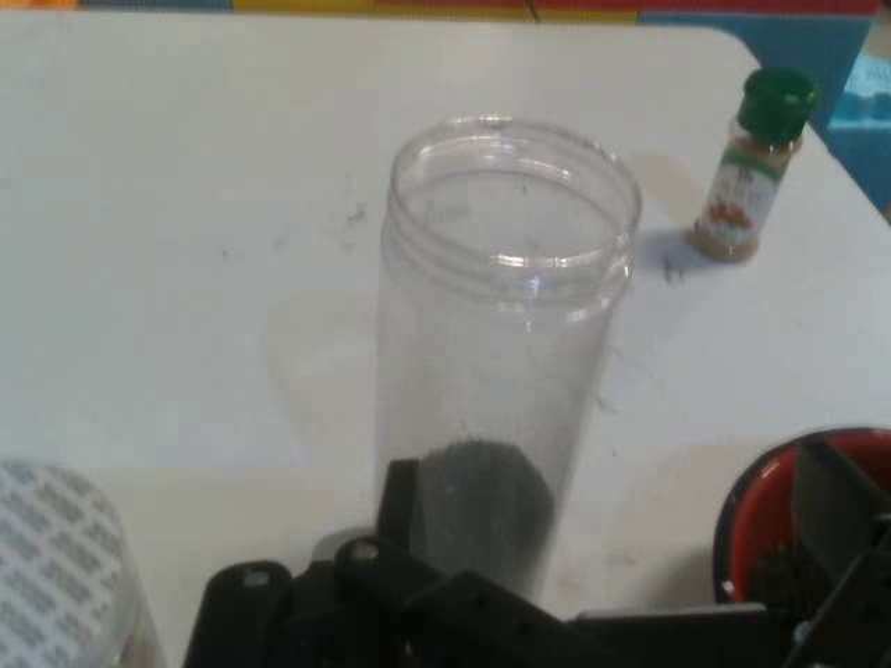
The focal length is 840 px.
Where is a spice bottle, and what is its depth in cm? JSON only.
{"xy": [777, 105], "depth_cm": 41.2}
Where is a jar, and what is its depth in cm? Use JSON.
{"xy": [468, 414], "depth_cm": 21.2}
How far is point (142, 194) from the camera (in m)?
0.469
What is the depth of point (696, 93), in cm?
61.6
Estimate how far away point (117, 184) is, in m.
0.473
